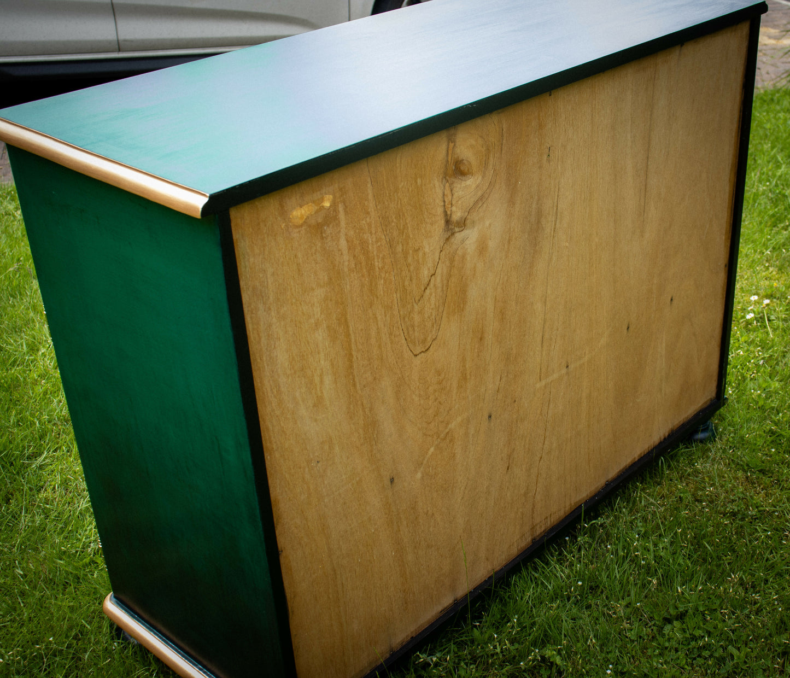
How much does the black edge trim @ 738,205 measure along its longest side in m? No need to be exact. about 0.6 meters
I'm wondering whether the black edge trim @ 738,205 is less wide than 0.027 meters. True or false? true
